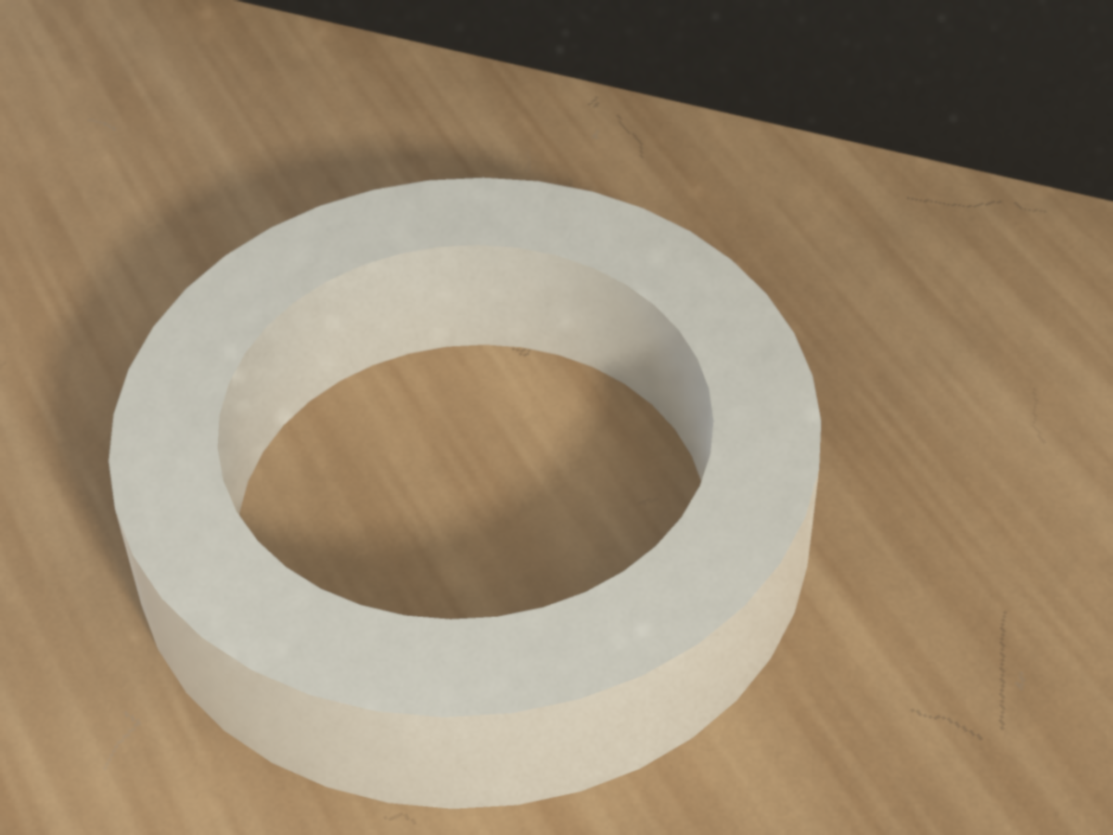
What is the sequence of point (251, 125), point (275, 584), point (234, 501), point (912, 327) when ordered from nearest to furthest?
point (275, 584) → point (234, 501) → point (912, 327) → point (251, 125)

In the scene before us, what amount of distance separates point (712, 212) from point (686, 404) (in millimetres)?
57

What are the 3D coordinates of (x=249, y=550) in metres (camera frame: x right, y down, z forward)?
(-0.045, 0.019, 0.310)

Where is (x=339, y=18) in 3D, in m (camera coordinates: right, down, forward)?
(-0.044, -0.080, 0.427)

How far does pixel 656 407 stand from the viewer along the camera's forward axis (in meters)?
0.359

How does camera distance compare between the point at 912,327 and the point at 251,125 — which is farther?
the point at 251,125

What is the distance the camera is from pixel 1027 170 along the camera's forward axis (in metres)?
0.392

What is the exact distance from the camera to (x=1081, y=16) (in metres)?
0.364

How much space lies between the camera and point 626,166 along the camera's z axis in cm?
39.9

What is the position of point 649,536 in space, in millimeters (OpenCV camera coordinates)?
(15, 19, 341)

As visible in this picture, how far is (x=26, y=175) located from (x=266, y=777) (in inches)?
5.65

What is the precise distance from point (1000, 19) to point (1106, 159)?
0.113 ft

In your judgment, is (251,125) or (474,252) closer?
(474,252)

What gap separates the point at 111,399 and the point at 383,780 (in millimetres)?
95

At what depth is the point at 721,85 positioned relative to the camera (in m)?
0.404

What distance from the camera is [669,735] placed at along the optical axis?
311 mm

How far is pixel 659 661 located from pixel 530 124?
0.145m

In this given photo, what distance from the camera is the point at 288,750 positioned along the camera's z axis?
0.308 metres

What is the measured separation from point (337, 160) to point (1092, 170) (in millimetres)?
140

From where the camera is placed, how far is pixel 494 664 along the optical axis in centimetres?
29.6

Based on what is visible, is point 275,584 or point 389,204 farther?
point 389,204

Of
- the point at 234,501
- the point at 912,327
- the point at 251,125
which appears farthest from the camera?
the point at 251,125

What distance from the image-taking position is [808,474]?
0.318 meters
